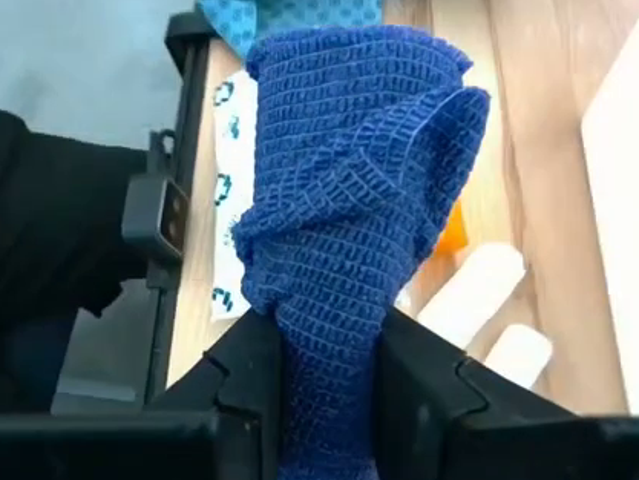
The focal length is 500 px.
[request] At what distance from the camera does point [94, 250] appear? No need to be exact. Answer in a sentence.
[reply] In camera coordinates, point [94, 250] has a depth of 55 cm.
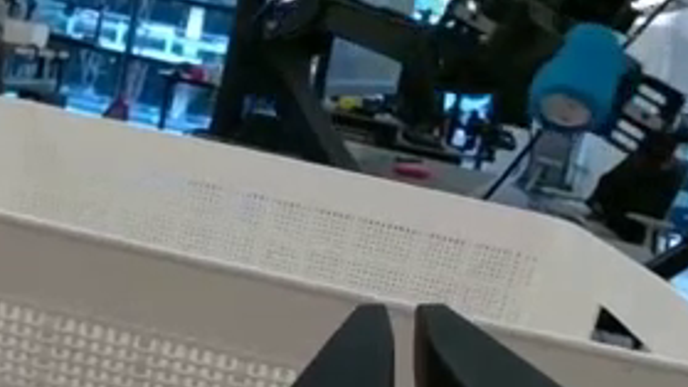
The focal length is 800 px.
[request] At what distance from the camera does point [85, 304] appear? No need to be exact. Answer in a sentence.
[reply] In camera coordinates, point [85, 304] has a depth of 21 cm.
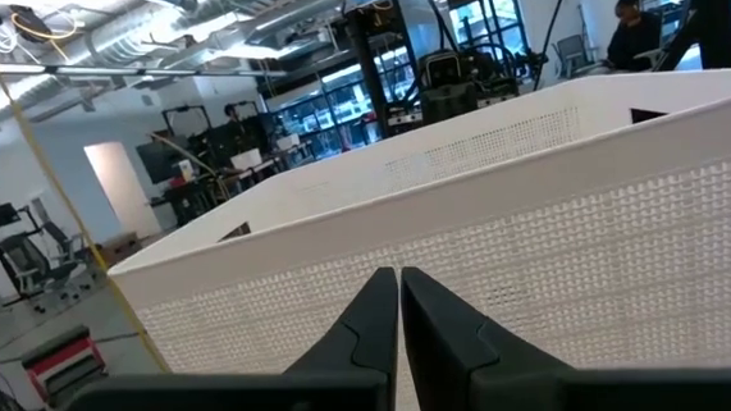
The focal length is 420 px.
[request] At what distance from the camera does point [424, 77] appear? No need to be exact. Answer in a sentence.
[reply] In camera coordinates, point [424, 77] has a depth of 61 cm.
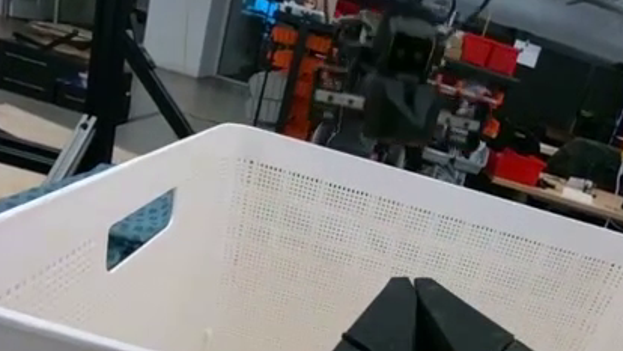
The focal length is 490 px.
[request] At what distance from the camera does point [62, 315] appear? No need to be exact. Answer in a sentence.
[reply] In camera coordinates, point [62, 315] has a depth of 20 cm.
